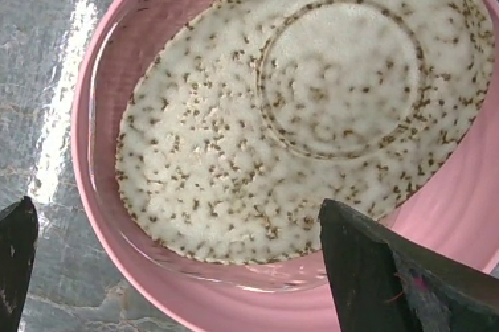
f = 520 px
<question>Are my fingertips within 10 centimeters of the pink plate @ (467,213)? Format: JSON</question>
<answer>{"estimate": false}</answer>
